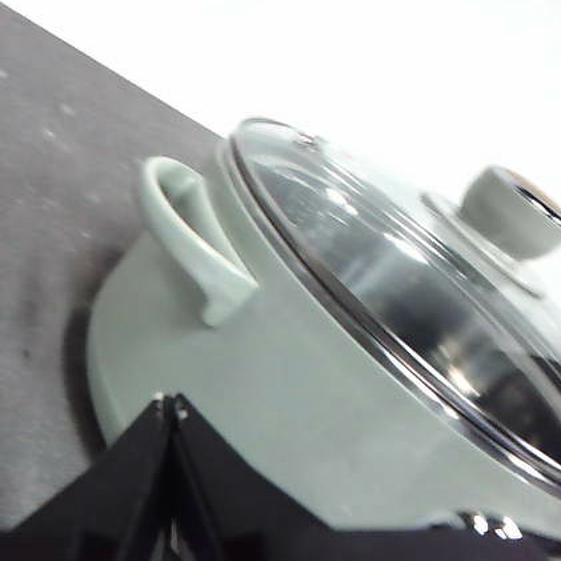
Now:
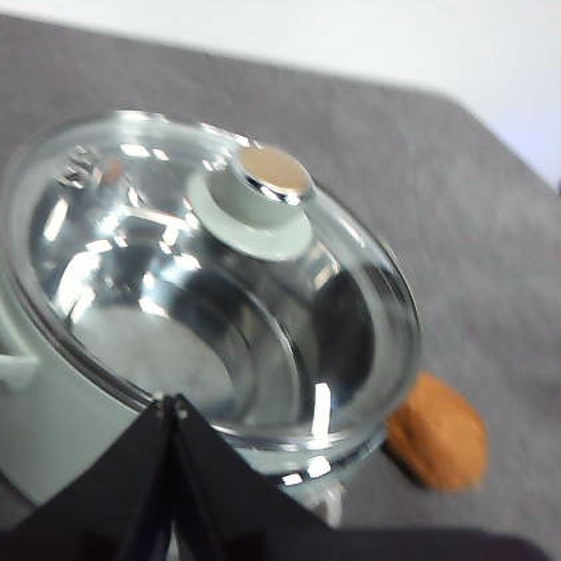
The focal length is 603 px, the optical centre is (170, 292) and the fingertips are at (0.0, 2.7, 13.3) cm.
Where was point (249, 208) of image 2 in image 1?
[505, 220]
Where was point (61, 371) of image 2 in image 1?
[291, 301]
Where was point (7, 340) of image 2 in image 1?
[225, 255]
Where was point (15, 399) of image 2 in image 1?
[201, 332]
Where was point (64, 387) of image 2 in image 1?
[286, 322]
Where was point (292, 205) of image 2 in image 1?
[558, 227]
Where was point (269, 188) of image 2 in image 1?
[538, 202]
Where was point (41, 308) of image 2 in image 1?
[284, 223]
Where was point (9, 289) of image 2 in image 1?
[239, 204]
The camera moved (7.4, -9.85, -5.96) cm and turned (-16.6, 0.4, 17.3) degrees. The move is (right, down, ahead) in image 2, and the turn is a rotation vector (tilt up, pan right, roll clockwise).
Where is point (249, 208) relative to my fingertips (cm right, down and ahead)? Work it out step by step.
Match in image 1: (505, 220)
Lens distortion: small
Corrected for the turn = (505, 220) rotated by (16.6, -0.4, -17.3) degrees = (467, -76)
Parallax in y = -76 - 208 = -284 px
Pixels from centre = -76 - 292 = -368 px
Depth = (focal length * move down - pixels from centre * move ahead) / parallax = (603 * (-9.85) - (-368) * (-5.96)) / (-284) = (-5939.55 - 2193.28) / (-284) = -8132.83 / (-284) = 28.6 cm
Right of the camera = (x - centre x) * depth / focal length = (249 - 170) * 28.6 / 603 = 3.7 cm
Down from the camera = (y - centre y) * depth / focal length = (208 - 292) * 28.6 / 603 = -4.0 cm
From the fingertips = (right, down, depth) - fingertips = (3.7, -4.0, 28.6) - (0.0, 2.7, 13.3) = (3.7, -6.7, 15.3) cm
Between the fingers? no
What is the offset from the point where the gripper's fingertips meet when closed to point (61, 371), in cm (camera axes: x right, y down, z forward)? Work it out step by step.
Match in image 1: (291, 301)
Lens distortion: small
Corrected for the turn = (291, 301) rotated by (16.6, -0.4, -17.3) degrees = (262, 86)
Parallax in y = 86 - 371 = -285 px
Pixels from centre = 86 - 292 = -206 px
Depth = (focal length * move down - pixels from centre * move ahead) / parallax = (603 * (-9.85) - (-206) * (-5.96)) / (-285) = (-5939.55 - 1227.76) / (-285) = -7167.31 / (-285) = 25.1 cm
Right of the camera = (x - centre x) * depth / focal length = (61 - 170) * 25.1 / 603 = -4.5 cm
Down from the camera = (y - centre y) * depth / focal length = (371 - 292) * 25.1 / 603 = 3.3 cm
From the fingertips = (right, down, depth) - fingertips = (-4.5, 3.3, 25.1) - (0.0, 2.7, 13.3) = (-4.5, 0.6, 11.8) cm
Between the fingers? no
